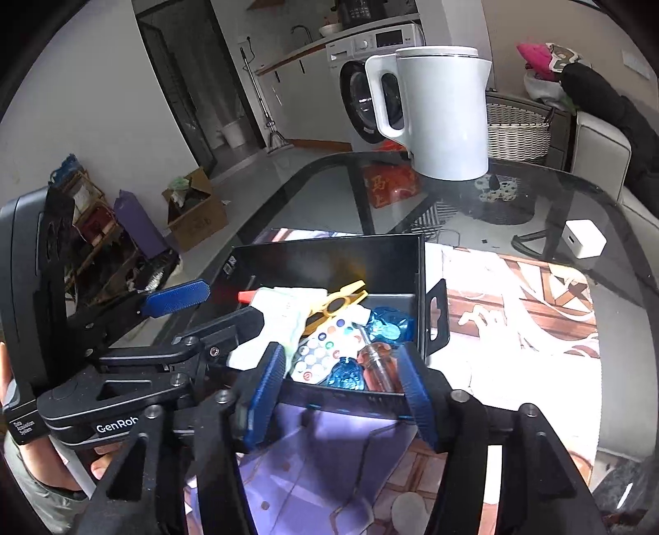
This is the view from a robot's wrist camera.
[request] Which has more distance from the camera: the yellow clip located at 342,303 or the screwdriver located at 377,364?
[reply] The yellow clip.
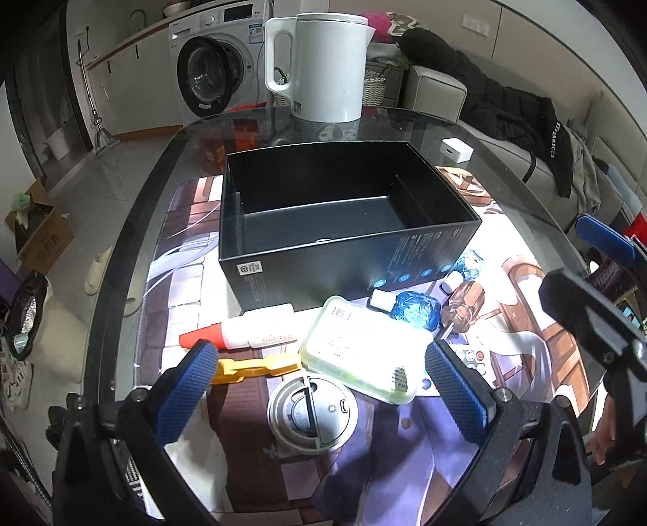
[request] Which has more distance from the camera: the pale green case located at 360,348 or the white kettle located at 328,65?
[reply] The white kettle.
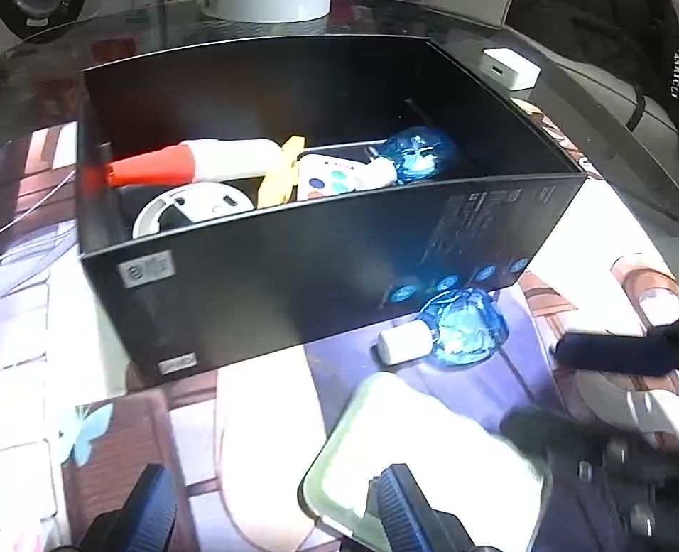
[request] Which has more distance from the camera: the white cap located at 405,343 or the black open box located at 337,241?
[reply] The white cap.
